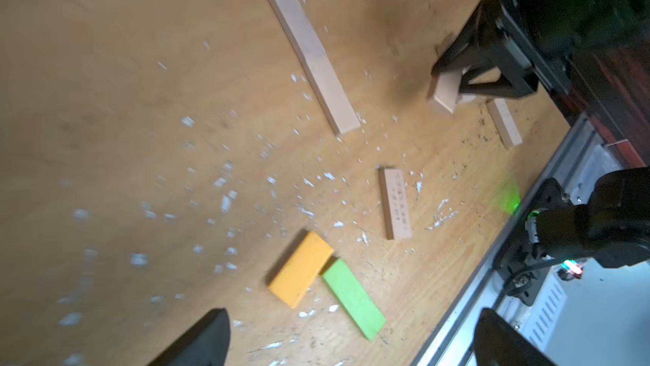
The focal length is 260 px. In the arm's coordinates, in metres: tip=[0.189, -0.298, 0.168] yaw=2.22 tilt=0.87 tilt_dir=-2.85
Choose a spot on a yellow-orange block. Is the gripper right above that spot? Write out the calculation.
Yellow-orange block: at (300, 268)
Going straight down, the gripper lands at: (281, 292)
Gap right in the picture: about 0.015 m
Gap up in the picture: about 0.019 m
Picture right, in the arm's axes = (cos(yaw), sin(yaw)) = (cos(2.22), sin(2.22)) = (-0.605, 0.797)
Picture up, in the arm's axes = (-sin(yaw), cos(yaw)) = (-0.797, -0.605)
Move = gap right * picture right + gap up * picture up = 0.015 * (-0.605, 0.797) + 0.019 * (-0.797, -0.605) = (-0.024, 0.000) m
New position = tip + move = (0.189, -0.298) + (-0.024, 0.000) = (0.165, -0.298) m
Distance to move = sqrt((-0.024)^2 + 0.000^2) = 0.024 m
Lined up (within 0.02 m)? 0.024 >= 0.02, so no
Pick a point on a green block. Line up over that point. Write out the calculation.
Green block: at (353, 297)
Going straight down, the gripper lands at: (281, 292)
Gap right in the picture: about 0.070 m
Gap up in the picture: about -0.007 m
Picture right, in the arm's axes = (cos(yaw), sin(yaw)) = (cos(2.22), sin(2.22)) = (-0.605, 0.797)
Picture up, in the arm's axes = (-sin(yaw), cos(yaw)) = (-0.797, -0.605)
Move = gap right * picture right + gap up * picture up = 0.070 * (-0.605, 0.797) + (-0.007) * (-0.797, -0.605) = (-0.037, 0.060) m
New position = tip + move = (0.189, -0.298) + (-0.037, 0.060) = (0.152, -0.238) m
Distance to move = sqrt((-0.037)^2 + 0.060^2) = 0.070 m
Already lined up (within 0.02 m)? 0.070 >= 0.02, so no
